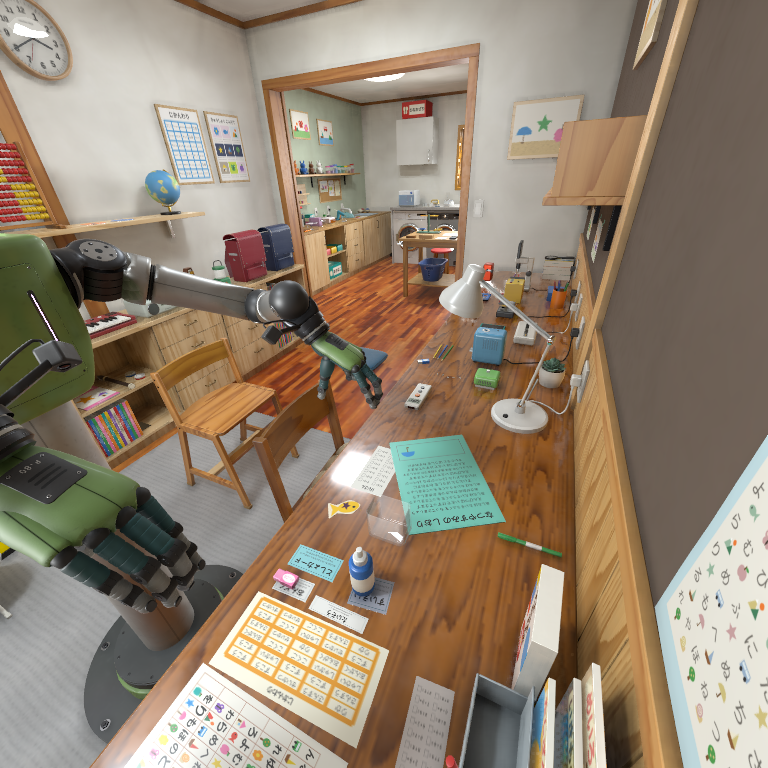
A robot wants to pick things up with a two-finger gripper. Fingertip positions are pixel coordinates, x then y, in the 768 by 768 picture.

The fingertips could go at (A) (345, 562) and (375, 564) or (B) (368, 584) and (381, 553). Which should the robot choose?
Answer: A

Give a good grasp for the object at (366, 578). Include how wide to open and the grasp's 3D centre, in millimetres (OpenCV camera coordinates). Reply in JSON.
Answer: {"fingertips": [[346, 565], [375, 559]], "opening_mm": 52, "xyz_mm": [-41, 318, 630]}

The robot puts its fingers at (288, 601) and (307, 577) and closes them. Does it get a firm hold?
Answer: No

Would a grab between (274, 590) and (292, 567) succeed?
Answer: Yes

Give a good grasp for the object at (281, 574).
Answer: [[279, 590], [293, 570]]

